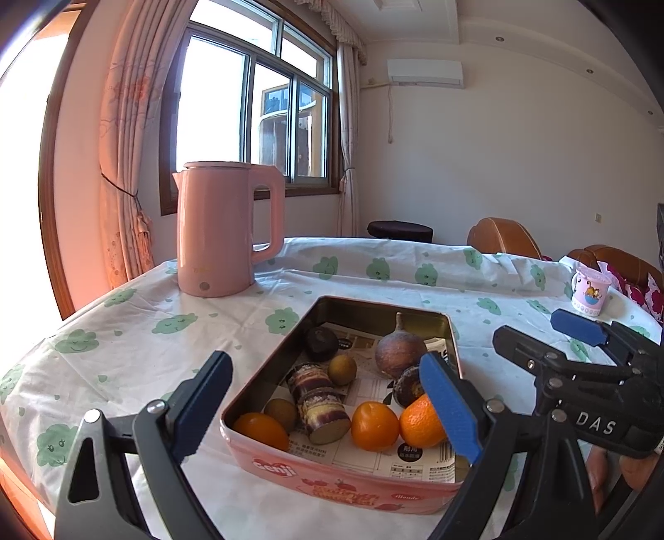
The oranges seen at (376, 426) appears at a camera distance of 5.7 inches.
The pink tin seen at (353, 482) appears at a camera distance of 3.9 inches.
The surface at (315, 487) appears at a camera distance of 4.4 inches.
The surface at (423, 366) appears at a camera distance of 4.1 inches.
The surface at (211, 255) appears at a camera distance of 14.3 inches.
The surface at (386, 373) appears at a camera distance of 8.3 inches.
